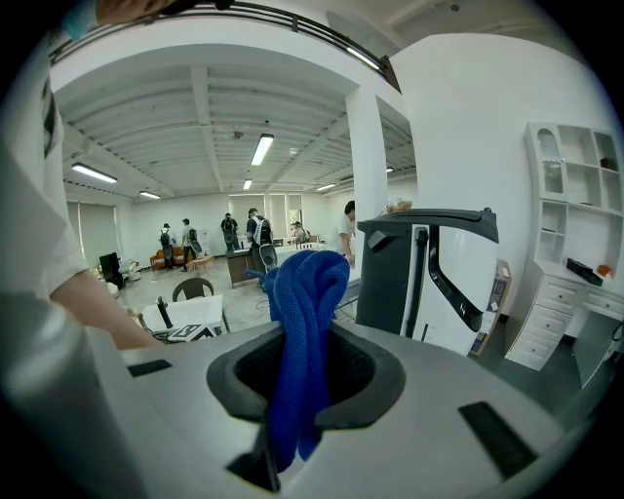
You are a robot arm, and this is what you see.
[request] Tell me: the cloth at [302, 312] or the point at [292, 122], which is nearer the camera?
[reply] The cloth at [302, 312].
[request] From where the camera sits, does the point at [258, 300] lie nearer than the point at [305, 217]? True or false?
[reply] True.
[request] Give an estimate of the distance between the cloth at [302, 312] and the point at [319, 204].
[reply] Roughly 5.07 m.
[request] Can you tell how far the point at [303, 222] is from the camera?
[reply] Roughly 4.86 m.
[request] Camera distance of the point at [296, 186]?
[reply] Roughly 4.61 m.
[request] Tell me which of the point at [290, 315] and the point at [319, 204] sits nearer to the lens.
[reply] The point at [290, 315].
